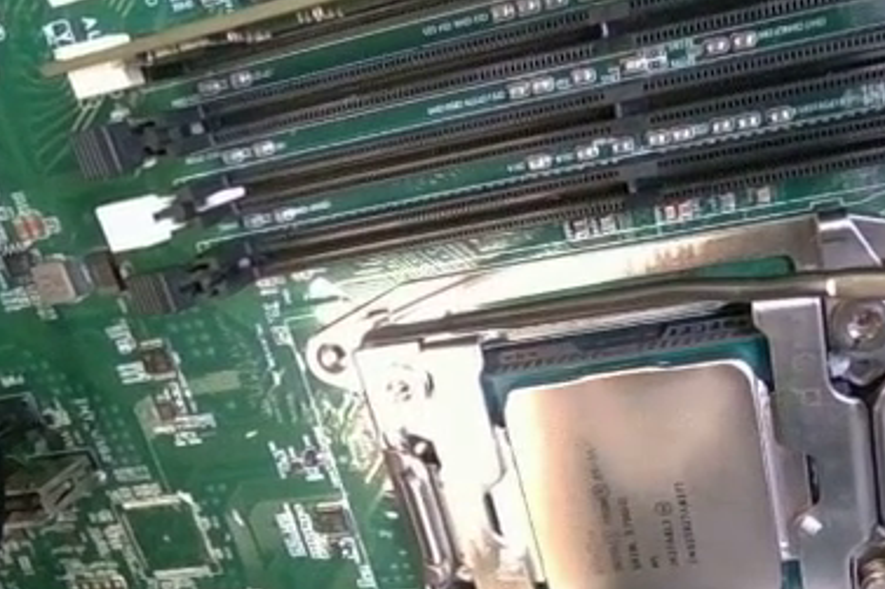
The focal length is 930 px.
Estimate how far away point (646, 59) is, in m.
0.122
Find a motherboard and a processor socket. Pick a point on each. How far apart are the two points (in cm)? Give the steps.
Motherboard: at (489, 268), depth ≈ 13.9 cm
Processor socket: at (656, 519), depth ≈ 14.4 cm
Offset across the image ≈ 4.6 cm
Depth offset = 14.4 − 13.9 = 0.5 cm
Distance = √(offset across the image² + depth offset²) = √(4.6² + 0.5²) = 4.6 cm
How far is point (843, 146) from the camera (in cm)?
12.3
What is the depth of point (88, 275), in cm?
15.4
